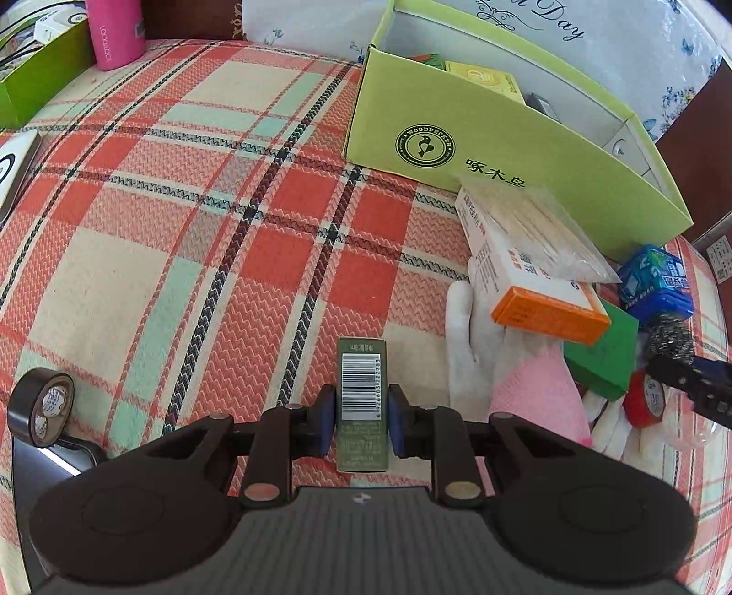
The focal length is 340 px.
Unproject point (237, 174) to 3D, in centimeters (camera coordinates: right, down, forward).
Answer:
(-7.8, -8.5, 19.3)

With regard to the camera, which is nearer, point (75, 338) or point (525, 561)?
point (525, 561)

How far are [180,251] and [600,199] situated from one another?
0.274 meters

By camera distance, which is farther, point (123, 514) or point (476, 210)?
point (476, 210)

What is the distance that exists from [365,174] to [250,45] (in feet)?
0.761

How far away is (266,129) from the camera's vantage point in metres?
0.212

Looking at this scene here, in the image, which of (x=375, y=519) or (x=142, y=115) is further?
(x=142, y=115)

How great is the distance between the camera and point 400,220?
20.5cm

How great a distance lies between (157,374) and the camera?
145mm

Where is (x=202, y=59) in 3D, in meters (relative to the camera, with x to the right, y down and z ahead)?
(-0.156, -0.247, 0.240)

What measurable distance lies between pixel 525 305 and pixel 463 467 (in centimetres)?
8.9

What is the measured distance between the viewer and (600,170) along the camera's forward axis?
165mm

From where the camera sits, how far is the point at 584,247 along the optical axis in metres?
0.150

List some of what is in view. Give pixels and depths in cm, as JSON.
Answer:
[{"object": "plaid-covered worktop", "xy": [182, 238], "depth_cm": 17.2}, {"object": "small olive carton", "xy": [361, 403], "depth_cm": 13.4}]

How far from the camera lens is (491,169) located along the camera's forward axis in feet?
0.632

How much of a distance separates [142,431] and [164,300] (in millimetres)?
69

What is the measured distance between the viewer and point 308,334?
0.558 ft

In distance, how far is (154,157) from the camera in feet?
0.612
